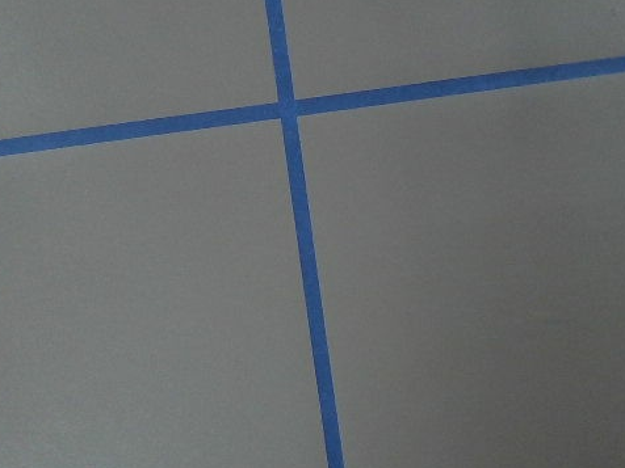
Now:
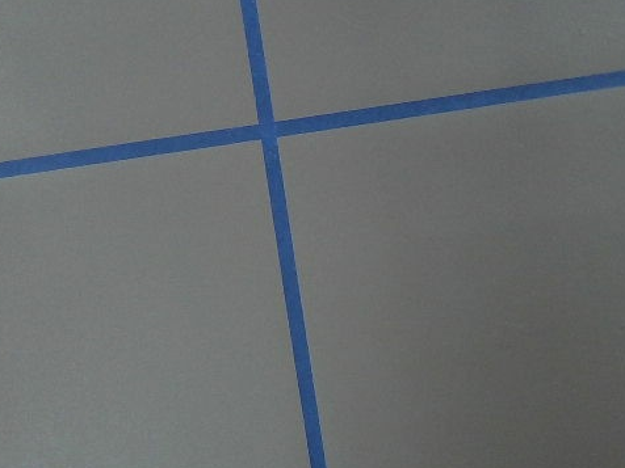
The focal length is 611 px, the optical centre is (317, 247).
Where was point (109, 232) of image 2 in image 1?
[123, 212]
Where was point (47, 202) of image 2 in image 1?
[60, 180]
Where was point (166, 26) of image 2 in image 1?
out of view
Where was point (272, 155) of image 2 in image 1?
[292, 134]
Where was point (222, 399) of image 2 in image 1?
[237, 385]
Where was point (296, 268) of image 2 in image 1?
[314, 251]
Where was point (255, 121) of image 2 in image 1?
[275, 99]
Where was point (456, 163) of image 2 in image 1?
[482, 145]
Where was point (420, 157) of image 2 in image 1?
[445, 139]
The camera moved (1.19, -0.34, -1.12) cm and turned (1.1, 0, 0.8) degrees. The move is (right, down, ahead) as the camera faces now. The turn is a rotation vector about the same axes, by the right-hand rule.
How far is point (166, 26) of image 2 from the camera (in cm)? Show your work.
Match in image 1: out of view, so can't triangulate
Depth ≈ 38.4 cm
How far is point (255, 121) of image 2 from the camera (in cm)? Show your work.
Match in image 1: (275, 99)
Lens distortion: small
Without the rotation = (275, 99) rotated by (-1.1, 0, -0.8) degrees = (273, 112)
Shift in x = 273 - 255 = 18 px
Pixels from centre = 273 - 317 = -44 px
Depth = (focal length * move right - pixels from centre * move ahead) / shift = (611 * 1.19 - (-44) * (-1.12)) / 18 = (727.09 - 49.28) / 18 = 677.81 / 18 = 37.7 cm
